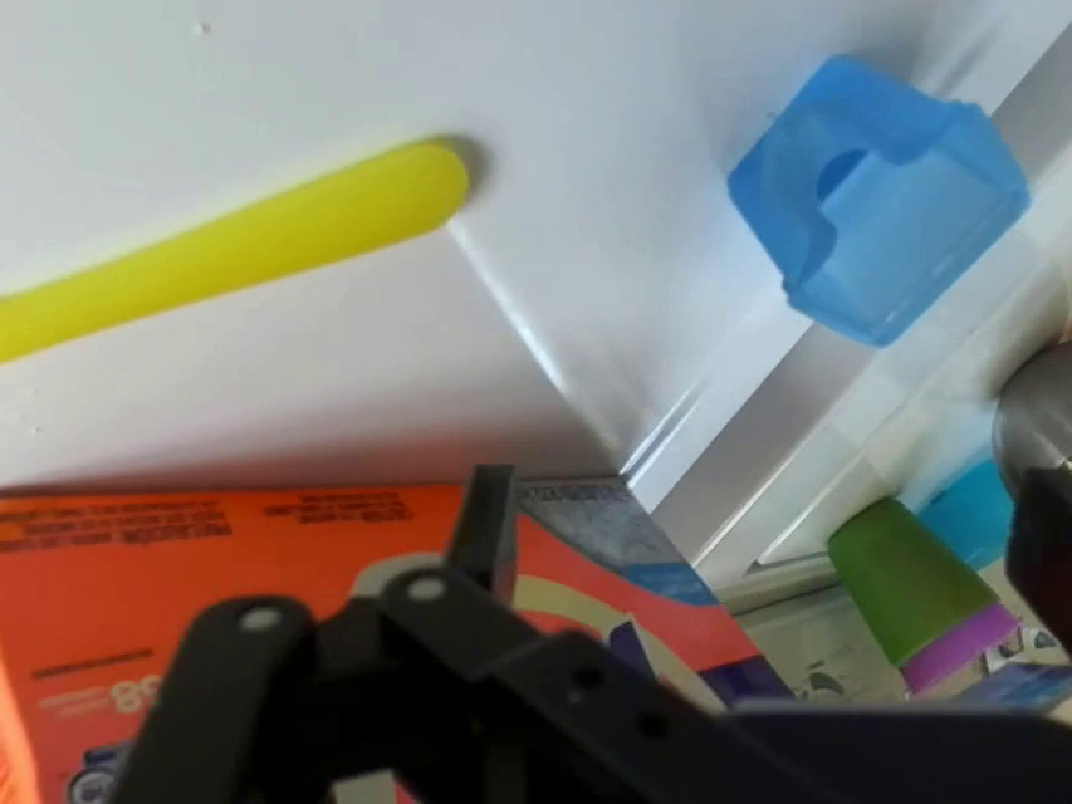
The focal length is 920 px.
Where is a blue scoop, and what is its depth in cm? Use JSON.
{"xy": [877, 184], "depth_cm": 22.7}
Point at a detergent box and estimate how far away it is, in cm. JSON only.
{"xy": [62, 583], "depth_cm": 18.6}
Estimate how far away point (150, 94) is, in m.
0.151
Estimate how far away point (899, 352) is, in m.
0.416
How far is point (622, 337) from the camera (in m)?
0.282
